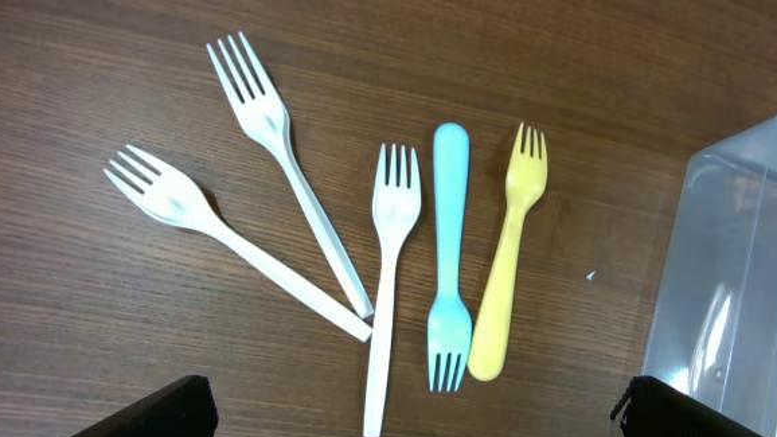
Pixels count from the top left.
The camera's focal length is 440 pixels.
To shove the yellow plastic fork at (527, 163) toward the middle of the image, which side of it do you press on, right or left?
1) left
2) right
2
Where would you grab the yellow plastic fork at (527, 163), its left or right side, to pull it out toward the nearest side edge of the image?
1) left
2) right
2
